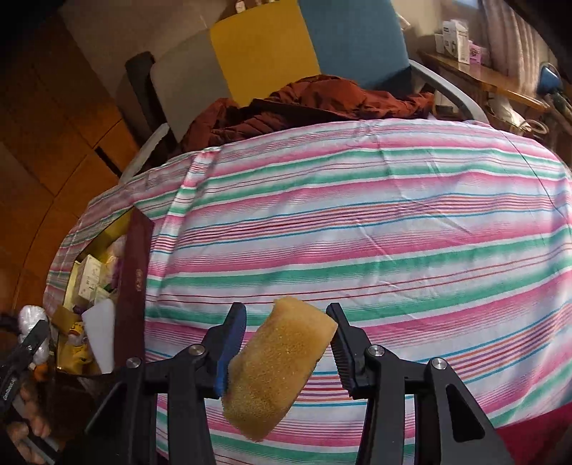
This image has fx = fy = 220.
Measured from the camera, the surface at (387, 306) is 7 inches away.
Subtracting the depth of the tan sponge at (275, 368) from that of the surface at (368, 152) gives 8 inches.
The tan sponge at (275, 368) lies at a distance from the surface at (261, 72) of about 38 inches.
The vector from the surface at (285, 426) to the surface at (121, 160) has a length of 60 inches.
